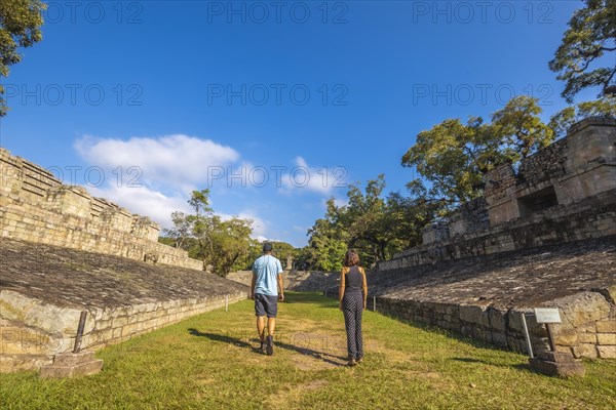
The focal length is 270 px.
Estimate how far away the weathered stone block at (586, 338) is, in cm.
398.8
